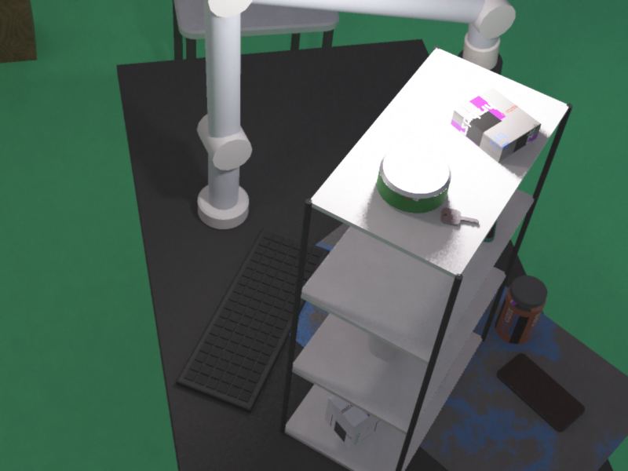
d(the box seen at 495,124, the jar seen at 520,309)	1.6ft.
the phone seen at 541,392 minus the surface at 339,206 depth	1.6ft.
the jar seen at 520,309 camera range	5.5ft.
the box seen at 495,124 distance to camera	4.1ft.
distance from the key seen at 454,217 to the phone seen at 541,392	2.0ft.
